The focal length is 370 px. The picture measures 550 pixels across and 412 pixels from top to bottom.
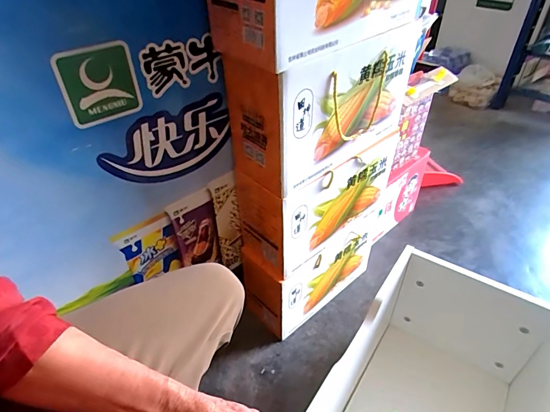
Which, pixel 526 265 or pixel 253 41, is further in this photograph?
pixel 526 265

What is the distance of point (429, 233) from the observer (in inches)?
45.17

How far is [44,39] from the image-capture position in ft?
1.36

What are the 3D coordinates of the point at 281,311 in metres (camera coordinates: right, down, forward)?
(0.015, 0.239, 0.830)

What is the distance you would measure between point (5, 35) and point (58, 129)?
11.5cm

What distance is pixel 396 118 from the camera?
742 mm

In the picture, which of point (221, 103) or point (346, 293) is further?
point (346, 293)

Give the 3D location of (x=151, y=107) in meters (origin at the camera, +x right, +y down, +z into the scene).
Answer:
(-0.182, -0.145, 0.542)

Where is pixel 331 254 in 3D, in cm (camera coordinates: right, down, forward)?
(13.2, 11.3, 85.1)

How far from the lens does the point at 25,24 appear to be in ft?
1.31

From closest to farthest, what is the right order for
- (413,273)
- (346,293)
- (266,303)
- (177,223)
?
(177,223) → (413,273) → (266,303) → (346,293)

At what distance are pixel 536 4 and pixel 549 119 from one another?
18.36 inches

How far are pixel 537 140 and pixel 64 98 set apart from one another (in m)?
1.70

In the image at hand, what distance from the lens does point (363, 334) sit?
63.6 centimetres

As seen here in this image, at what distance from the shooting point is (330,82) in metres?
0.56

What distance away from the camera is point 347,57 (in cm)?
55.2

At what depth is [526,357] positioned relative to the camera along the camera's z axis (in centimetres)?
70.0

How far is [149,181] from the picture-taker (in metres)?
0.60

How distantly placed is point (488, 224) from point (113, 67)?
1142 mm

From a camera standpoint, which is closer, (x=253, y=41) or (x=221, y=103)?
(x=253, y=41)

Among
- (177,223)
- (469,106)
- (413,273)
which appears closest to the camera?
(177,223)

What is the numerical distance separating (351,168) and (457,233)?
617 millimetres

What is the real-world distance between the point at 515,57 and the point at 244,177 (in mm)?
1592
